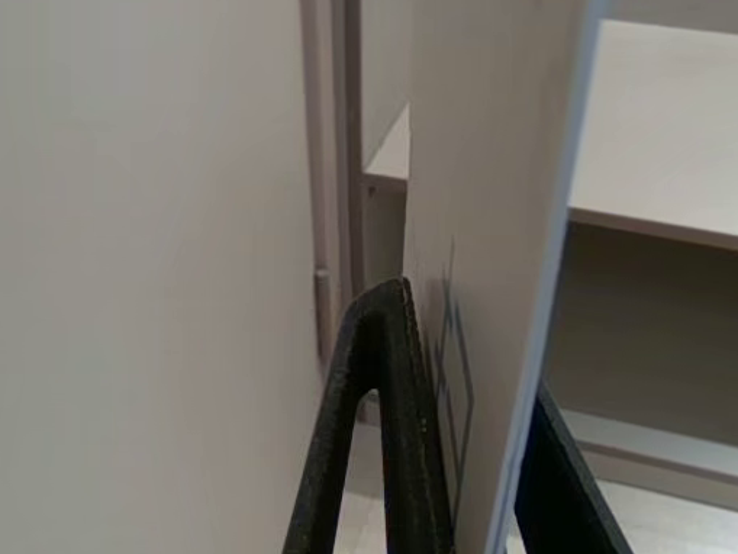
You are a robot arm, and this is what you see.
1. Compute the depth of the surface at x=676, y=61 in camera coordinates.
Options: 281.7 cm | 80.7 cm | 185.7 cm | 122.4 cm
122.4 cm
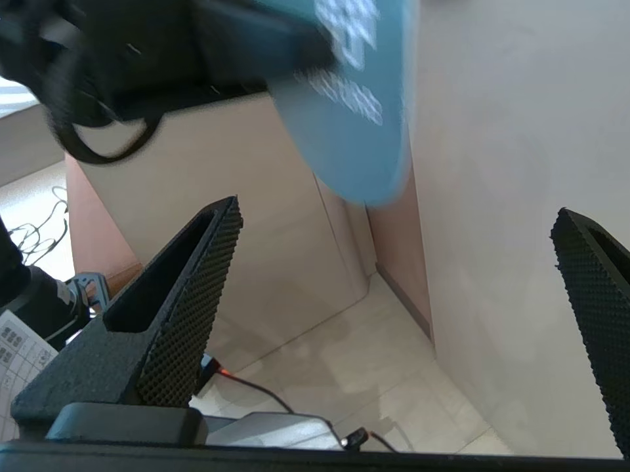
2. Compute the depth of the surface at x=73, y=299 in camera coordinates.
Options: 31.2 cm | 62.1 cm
62.1 cm
